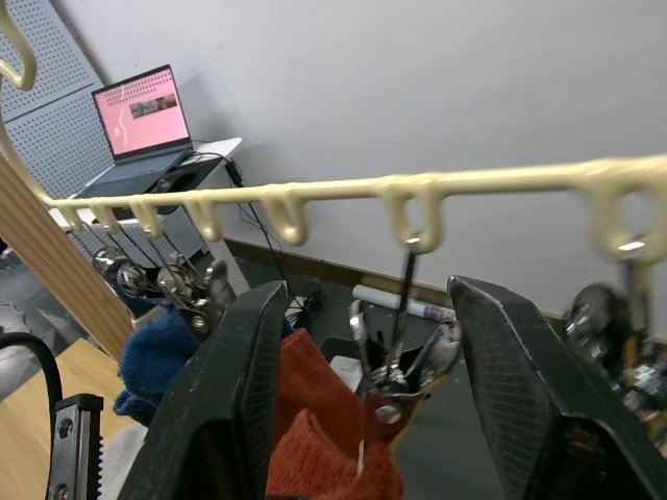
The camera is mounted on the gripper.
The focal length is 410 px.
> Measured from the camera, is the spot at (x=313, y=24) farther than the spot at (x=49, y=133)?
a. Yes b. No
b. No
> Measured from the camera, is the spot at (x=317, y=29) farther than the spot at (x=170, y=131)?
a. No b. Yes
a. No
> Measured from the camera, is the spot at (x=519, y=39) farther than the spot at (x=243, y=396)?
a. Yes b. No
a. Yes
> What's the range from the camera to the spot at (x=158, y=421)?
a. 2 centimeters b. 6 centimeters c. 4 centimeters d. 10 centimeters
b. 6 centimeters
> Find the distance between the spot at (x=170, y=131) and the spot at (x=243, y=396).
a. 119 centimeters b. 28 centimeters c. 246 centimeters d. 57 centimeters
a. 119 centimeters
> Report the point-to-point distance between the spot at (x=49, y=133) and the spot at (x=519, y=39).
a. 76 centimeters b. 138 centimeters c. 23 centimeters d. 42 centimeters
b. 138 centimeters
